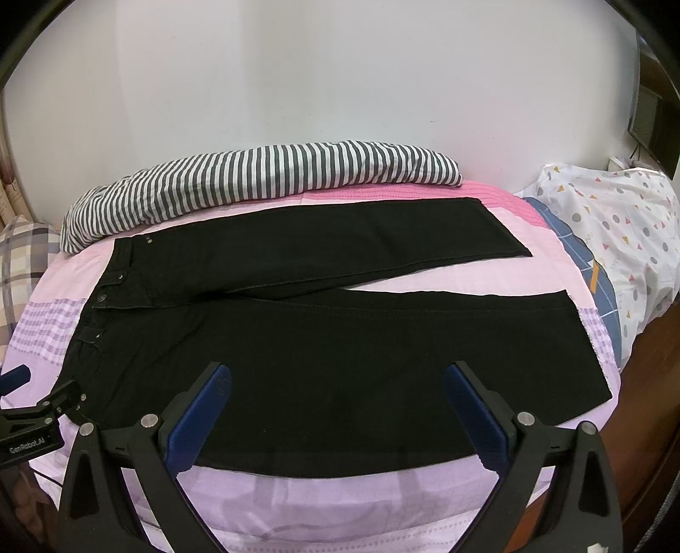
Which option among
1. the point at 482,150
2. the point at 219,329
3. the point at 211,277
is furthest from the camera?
the point at 482,150

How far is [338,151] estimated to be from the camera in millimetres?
458

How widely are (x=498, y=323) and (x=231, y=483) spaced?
12.92 inches

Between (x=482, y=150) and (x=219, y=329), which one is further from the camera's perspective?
(x=482, y=150)

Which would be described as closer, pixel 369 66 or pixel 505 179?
pixel 369 66

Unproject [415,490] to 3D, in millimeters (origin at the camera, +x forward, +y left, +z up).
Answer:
(163, -63, -167)

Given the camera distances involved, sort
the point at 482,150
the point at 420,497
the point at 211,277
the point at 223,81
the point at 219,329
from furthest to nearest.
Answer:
the point at 482,150 > the point at 223,81 > the point at 211,277 > the point at 219,329 > the point at 420,497

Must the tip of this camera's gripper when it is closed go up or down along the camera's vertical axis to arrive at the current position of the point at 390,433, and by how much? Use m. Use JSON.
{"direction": "down", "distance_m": 0.086}

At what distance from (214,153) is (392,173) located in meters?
0.387

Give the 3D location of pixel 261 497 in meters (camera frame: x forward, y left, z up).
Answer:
(0.159, 0.064, -0.172)

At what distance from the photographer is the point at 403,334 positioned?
0.266 meters

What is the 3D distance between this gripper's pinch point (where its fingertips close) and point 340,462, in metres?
0.117

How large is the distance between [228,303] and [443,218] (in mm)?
365

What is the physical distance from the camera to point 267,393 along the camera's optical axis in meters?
0.223

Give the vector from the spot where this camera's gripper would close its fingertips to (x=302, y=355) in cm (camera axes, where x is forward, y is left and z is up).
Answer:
(12.3, 3.7, -2.9)

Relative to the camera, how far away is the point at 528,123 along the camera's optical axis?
491mm

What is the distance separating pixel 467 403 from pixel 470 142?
2.319 feet

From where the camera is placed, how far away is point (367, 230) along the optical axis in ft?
1.271

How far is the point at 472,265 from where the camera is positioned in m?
0.352

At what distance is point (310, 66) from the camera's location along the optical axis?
0.411 m

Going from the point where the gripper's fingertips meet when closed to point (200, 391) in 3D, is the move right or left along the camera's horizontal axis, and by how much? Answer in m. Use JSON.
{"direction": "left", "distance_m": 0.051}

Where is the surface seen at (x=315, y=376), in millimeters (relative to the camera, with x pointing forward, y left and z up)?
(236, 22, -82)

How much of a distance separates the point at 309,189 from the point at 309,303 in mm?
276

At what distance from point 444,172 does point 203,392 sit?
56.8cm

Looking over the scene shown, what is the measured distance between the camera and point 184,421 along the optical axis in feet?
0.212

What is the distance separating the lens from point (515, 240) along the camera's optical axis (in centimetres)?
38.4

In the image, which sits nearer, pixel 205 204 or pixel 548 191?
pixel 205 204
